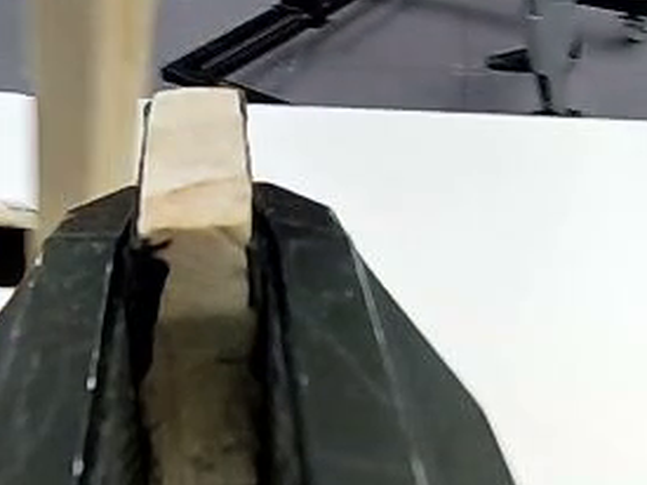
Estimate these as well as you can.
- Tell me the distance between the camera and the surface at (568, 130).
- ~46.6 cm.
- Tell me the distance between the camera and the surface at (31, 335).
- ~6.4 cm.
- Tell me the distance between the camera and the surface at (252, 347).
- ~7.8 cm.
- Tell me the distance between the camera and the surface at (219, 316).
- ~7.7 cm.
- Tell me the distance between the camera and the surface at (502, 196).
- ~42.3 cm.
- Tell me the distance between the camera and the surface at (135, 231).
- ~7.7 cm.
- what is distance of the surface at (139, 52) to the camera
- ~16.8 cm.
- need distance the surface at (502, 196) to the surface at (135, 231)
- ~36.7 cm.
